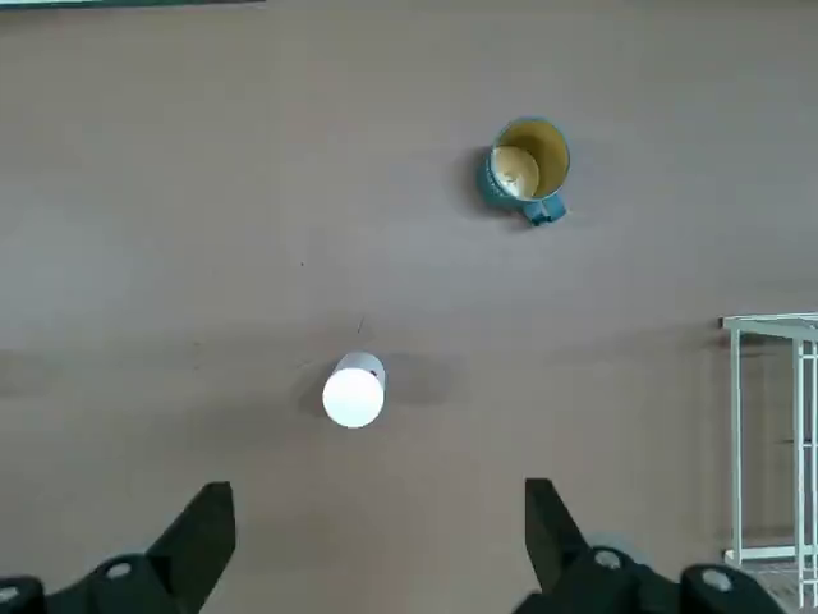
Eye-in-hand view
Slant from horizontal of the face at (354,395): 1°
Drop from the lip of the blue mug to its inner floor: 8 centimeters
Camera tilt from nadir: 3°
